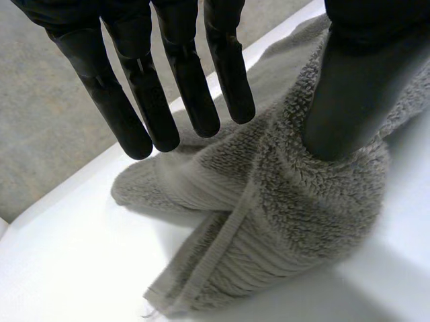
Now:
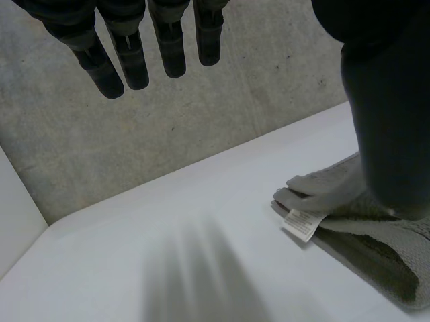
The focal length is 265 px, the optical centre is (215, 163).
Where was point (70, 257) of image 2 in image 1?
[34, 241]
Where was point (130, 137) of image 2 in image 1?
[64, 117]
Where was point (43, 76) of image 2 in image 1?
out of view
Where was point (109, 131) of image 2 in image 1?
[41, 115]
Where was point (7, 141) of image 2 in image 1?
out of view
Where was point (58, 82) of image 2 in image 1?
out of view
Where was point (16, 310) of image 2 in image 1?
out of view
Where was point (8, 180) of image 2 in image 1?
out of view
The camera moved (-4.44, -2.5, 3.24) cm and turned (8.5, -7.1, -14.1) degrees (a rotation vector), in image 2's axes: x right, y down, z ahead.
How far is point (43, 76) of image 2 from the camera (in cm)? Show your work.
In image 1: out of view, so can't triangulate
Depth ≈ 56.4 cm
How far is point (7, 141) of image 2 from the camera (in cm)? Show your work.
In image 1: out of view, so can't triangulate
Depth ≈ 57.4 cm
